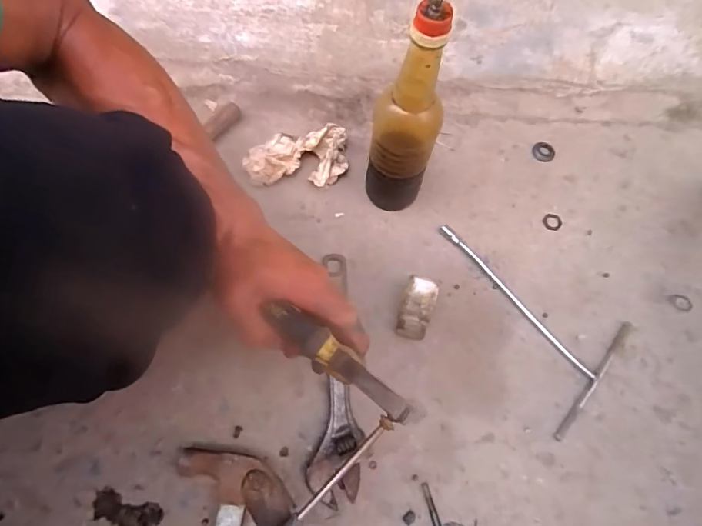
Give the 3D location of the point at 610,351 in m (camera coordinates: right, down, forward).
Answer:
(0.327, 0.112, 0.548)

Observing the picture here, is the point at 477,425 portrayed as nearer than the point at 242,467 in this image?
No

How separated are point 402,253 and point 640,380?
0.335 m

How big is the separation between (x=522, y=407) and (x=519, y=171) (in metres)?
0.338

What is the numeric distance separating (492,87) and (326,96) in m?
0.263

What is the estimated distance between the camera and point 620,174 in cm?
64.7

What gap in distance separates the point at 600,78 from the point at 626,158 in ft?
0.467

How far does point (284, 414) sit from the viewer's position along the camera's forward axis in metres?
0.508

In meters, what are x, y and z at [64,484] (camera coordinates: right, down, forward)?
(-0.311, 0.241, 0.471)

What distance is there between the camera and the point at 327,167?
600mm

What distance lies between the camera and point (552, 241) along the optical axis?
23.65 inches

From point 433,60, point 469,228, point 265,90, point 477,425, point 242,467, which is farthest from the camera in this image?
point 265,90

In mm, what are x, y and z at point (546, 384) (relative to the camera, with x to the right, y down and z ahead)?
(237, 147, 527)

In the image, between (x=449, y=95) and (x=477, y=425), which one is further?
(x=449, y=95)

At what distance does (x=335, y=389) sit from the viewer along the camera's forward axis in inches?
20.12

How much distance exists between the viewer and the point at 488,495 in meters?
0.487

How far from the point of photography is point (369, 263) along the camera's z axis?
0.592m

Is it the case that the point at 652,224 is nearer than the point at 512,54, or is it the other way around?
the point at 652,224

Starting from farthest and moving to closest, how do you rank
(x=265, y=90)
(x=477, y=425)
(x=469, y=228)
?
(x=265, y=90) → (x=469, y=228) → (x=477, y=425)

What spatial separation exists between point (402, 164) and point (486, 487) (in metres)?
0.380

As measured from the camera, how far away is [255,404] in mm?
514

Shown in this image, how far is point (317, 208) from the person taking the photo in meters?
0.616

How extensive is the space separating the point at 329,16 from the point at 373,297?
0.459m
